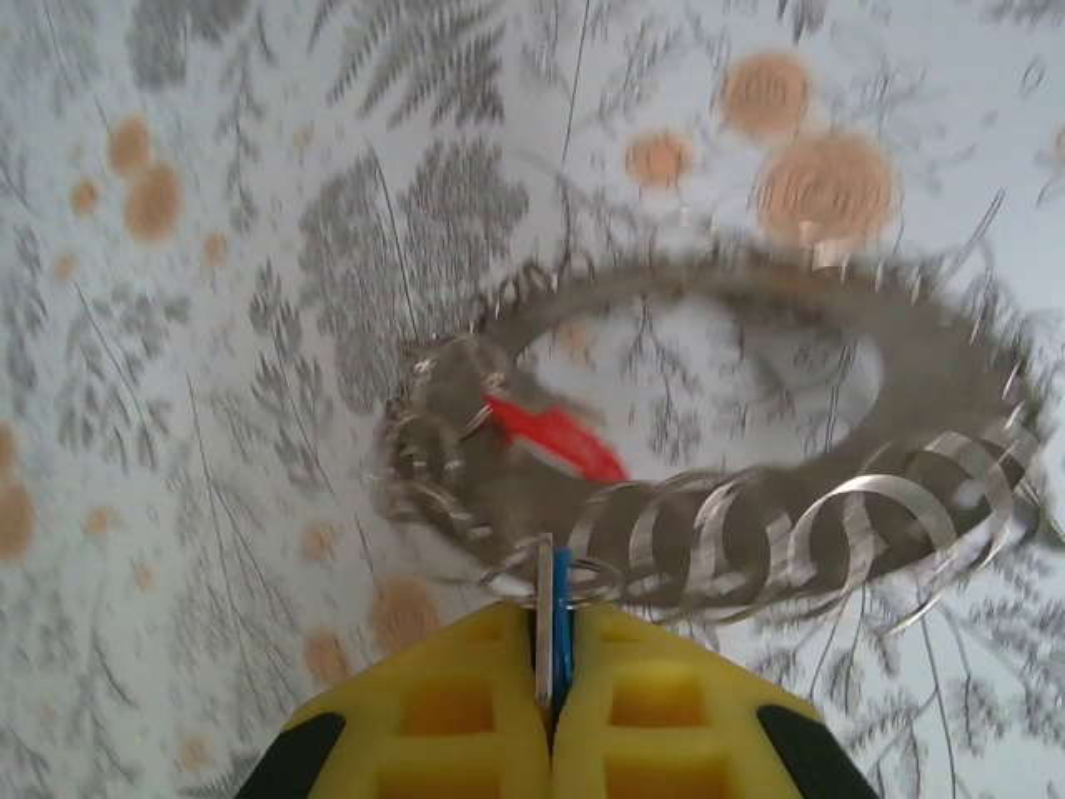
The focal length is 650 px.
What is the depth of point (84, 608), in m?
0.303
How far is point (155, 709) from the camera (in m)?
0.279
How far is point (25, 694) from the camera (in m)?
0.312
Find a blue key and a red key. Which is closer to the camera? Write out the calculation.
Blue key: pixel (563, 616), depth ≈ 7.8 cm
Red key: pixel (549, 436), depth ≈ 21.4 cm
Depths: 7.8 < 21.4
Answer: blue key
